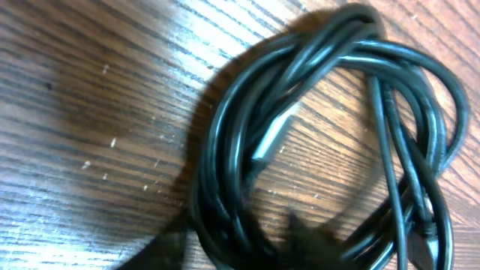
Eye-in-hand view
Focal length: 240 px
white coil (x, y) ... not in the image
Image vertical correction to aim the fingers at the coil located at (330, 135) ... up
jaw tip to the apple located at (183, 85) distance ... apple not found
